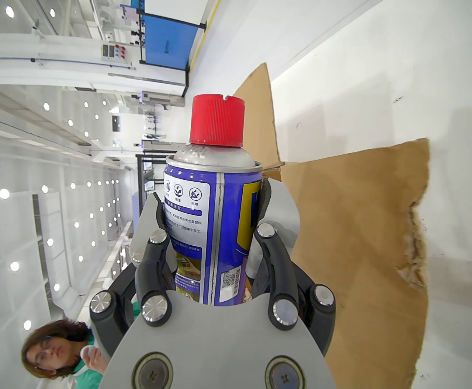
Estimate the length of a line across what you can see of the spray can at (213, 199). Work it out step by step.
Actual span ≈ 5.4 cm
Edges: (164, 196), (258, 203)
Apparent span = √((258 - 164)² + (203 - 196)²) = 94 px
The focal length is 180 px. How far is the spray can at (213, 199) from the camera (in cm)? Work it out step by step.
Distance = focal length × actual span / apparent span = 180 × 5.4 / 94 = 10.3 cm
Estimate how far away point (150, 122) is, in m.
5.482
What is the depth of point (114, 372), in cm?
4.6
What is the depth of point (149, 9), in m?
2.559
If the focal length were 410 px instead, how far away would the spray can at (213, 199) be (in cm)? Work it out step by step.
Distance = focal length × actual span / apparent span = 410 × 5.4 / 94 = 23.6 cm
